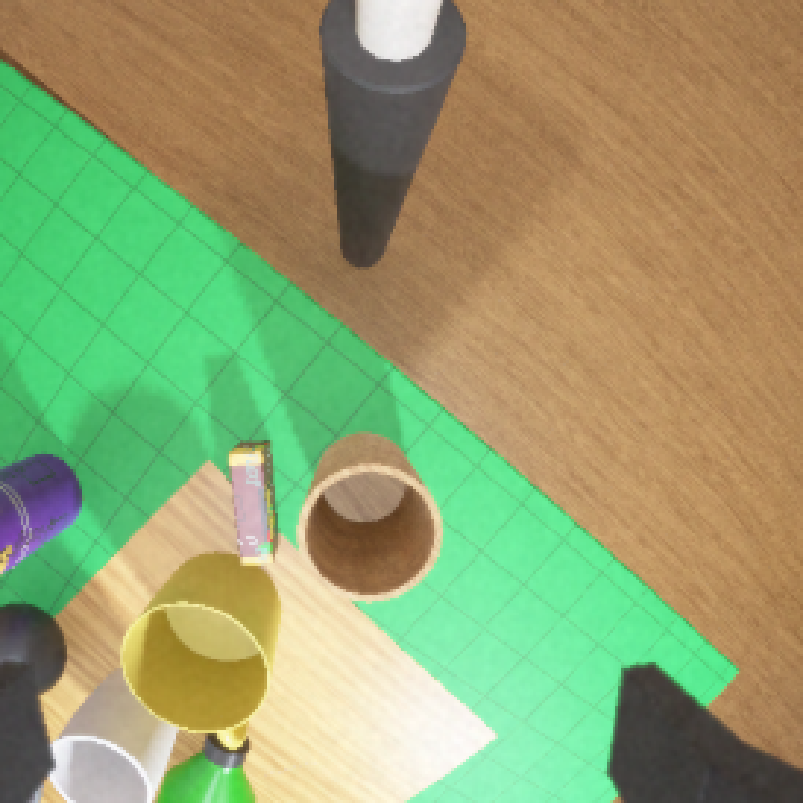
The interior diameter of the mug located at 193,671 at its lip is 8.0 cm.
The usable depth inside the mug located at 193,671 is 8.0 cm.
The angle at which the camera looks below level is 83°.
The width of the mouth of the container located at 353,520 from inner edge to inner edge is 5.7 cm.
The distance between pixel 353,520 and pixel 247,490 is 7.4 cm.
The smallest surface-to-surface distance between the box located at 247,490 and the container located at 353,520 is 2.4 cm.
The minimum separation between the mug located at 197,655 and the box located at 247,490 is 1.1 cm.
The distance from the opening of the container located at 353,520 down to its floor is 10.7 cm.
